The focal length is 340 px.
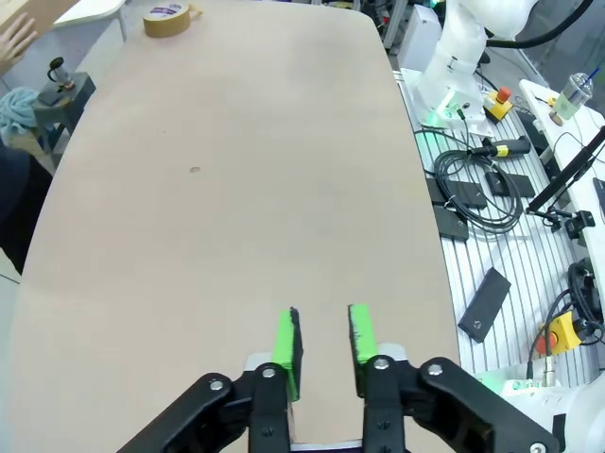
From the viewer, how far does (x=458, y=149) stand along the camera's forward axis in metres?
0.772

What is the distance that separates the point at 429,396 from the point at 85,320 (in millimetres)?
403

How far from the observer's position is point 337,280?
1.380ft

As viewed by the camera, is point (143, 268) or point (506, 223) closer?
point (143, 268)

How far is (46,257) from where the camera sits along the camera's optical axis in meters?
0.380

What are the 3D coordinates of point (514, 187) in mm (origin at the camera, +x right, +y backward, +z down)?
(513, -703, -104)

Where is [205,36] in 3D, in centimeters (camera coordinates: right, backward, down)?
(-20.7, -64.7, -42.7)

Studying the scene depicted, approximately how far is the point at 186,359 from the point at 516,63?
376.4cm

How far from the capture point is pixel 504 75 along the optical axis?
8.136 feet

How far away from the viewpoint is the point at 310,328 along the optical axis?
0.387 metres

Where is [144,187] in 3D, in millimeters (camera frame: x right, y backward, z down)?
(-222, -450, -62)

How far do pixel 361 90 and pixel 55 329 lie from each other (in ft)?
2.088

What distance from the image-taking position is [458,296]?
59.1 centimetres

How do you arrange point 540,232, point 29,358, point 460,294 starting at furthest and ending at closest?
point 540,232, point 460,294, point 29,358

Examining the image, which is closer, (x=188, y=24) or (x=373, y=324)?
(x=373, y=324)

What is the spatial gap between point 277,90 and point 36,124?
141.1 cm

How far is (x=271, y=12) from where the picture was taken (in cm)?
72.2

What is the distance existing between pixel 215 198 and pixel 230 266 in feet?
0.335

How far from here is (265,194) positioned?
18.37 inches

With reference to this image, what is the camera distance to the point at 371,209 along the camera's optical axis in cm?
47.8

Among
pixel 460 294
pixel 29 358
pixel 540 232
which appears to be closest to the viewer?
pixel 29 358

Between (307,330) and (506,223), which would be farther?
(506,223)

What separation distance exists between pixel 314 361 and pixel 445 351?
0.559ft
